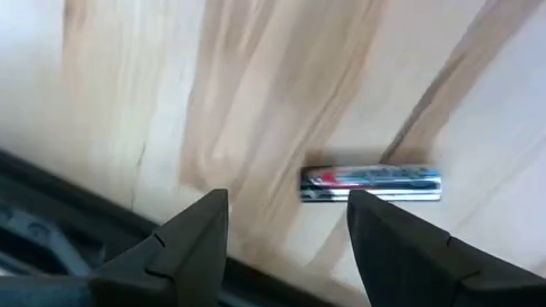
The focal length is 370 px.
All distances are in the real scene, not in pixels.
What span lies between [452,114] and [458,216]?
0.142 ft

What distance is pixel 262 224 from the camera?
17.1 cm

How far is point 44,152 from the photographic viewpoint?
185 millimetres

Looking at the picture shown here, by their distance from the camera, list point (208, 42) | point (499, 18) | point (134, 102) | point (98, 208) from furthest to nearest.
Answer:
point (98, 208), point (134, 102), point (208, 42), point (499, 18)

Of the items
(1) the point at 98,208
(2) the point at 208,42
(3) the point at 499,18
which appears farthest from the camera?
(1) the point at 98,208

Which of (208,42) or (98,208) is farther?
(98,208)

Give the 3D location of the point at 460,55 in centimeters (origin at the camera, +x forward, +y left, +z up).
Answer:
(11.2, -5.6, 2.9)

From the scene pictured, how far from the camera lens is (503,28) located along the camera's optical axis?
0.11 metres

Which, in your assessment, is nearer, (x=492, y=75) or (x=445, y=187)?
(x=492, y=75)

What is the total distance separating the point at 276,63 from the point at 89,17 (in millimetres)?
76

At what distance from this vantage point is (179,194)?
17.5cm

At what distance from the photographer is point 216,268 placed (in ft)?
0.30

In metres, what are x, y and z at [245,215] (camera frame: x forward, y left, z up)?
(0.171, 0.013, -0.029)

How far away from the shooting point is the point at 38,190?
0.577 ft

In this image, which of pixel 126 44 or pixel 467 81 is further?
pixel 126 44

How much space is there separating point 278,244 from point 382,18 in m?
0.11

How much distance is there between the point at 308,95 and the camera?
0.430ft

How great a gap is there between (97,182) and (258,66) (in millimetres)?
113

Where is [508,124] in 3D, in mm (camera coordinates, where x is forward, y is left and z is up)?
(120, -75, 9)

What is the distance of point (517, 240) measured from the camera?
0.465ft

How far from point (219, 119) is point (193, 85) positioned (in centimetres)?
1.7

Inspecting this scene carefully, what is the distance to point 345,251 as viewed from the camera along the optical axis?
16.7 cm

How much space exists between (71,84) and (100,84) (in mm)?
16
